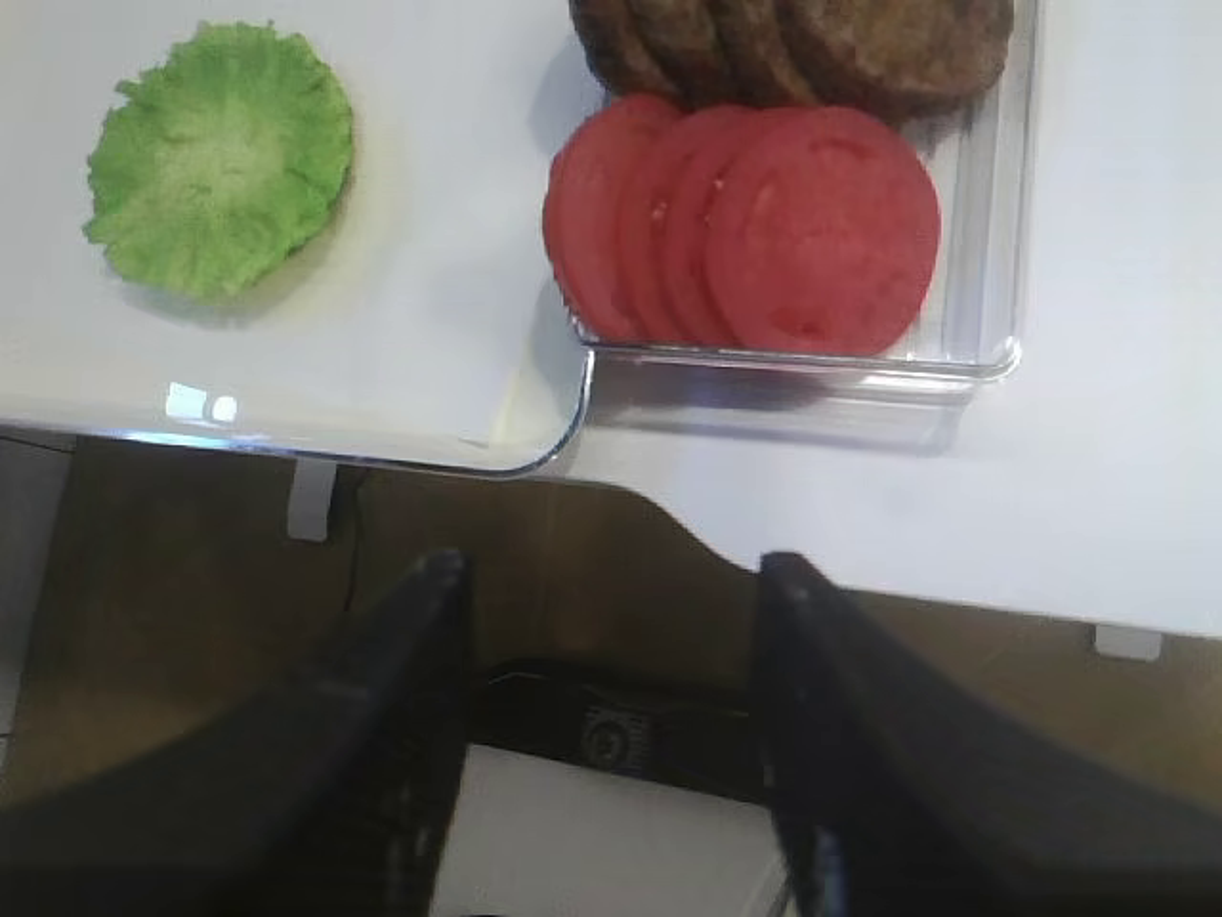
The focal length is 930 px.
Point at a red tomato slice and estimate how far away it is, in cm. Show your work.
Pixel: (825, 220)
Edge pixels: (815, 353), (831, 109)
Span in the image = √((831 - 815)² + (353 - 109)²) = 245 px
Actual span ≈ 7.4 cm
Depth = focal length · actual span / span in the image = 930 · 7.4 / 245 = 28.1 cm
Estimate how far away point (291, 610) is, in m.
1.295
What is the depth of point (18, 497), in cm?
137.0
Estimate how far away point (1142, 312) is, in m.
0.294
